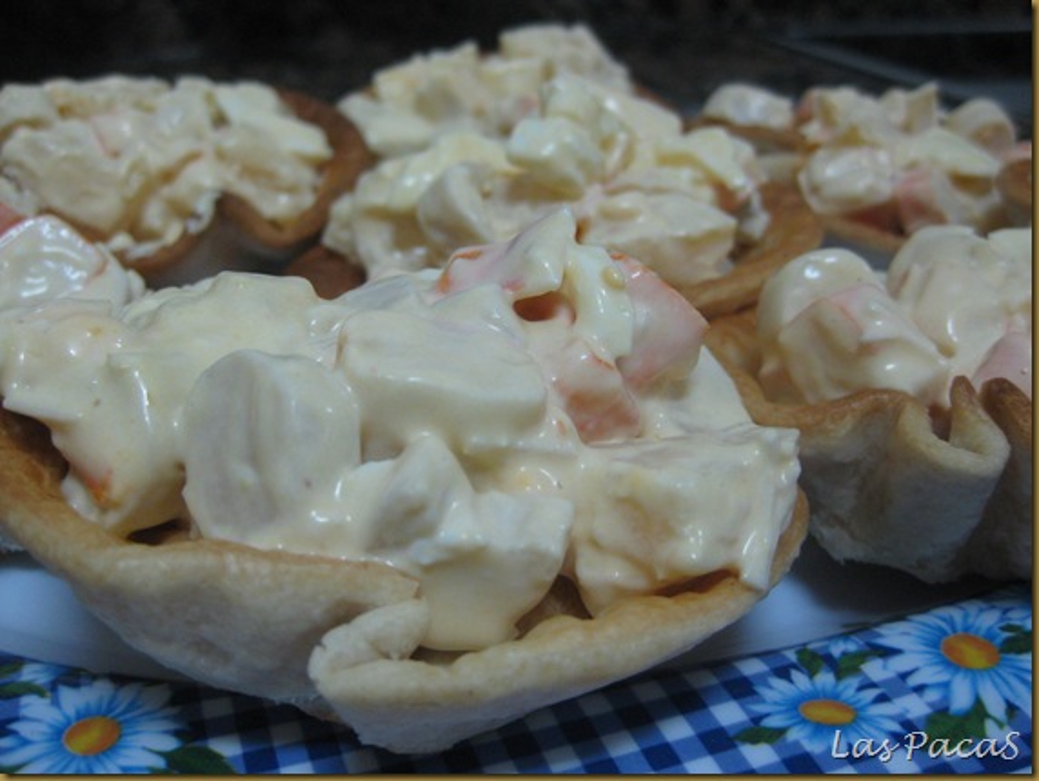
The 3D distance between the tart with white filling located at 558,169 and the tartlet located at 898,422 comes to 0.068 m.
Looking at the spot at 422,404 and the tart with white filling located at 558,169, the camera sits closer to the spot at 422,404.
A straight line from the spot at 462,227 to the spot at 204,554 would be 0.086 m long.
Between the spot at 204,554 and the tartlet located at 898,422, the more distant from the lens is the tartlet located at 898,422.
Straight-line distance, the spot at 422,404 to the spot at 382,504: 0.012 m.
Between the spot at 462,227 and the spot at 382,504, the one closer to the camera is the spot at 382,504.
